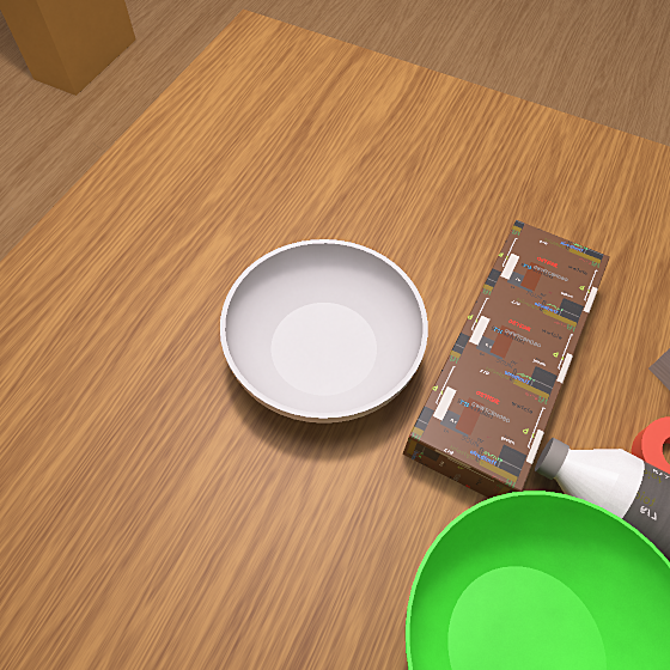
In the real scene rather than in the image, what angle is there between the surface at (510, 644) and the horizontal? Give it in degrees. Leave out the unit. 0
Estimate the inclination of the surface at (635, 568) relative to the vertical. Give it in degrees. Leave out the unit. 23
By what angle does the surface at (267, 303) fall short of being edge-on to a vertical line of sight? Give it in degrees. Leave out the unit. 52
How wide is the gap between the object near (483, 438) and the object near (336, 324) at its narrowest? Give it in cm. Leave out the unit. 1.8
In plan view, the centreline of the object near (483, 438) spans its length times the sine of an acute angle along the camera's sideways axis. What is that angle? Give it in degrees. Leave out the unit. 26
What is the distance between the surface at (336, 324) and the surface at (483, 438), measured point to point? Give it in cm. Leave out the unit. 17.3
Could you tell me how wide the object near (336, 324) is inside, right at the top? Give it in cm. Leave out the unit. 16.6
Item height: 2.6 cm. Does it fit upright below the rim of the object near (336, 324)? yes
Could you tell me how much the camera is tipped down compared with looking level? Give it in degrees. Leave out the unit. 60
